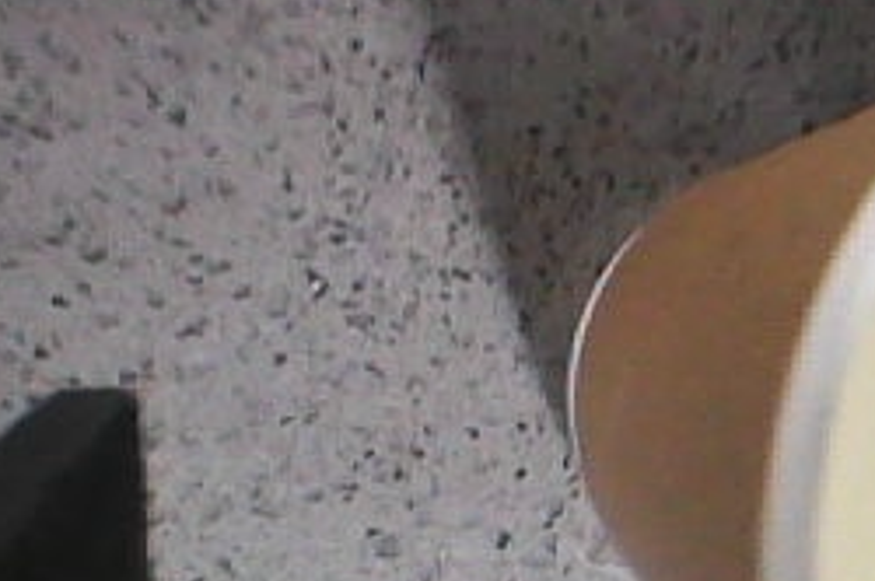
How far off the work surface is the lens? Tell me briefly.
The lens's height over the work surface is 230 mm.
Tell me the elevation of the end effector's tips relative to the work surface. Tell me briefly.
The fingertips are 109 mm off the work surface.
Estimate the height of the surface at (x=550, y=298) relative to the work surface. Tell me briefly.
Relative to the work surface, the height of the surface at (x=550, y=298) is 0 mm.
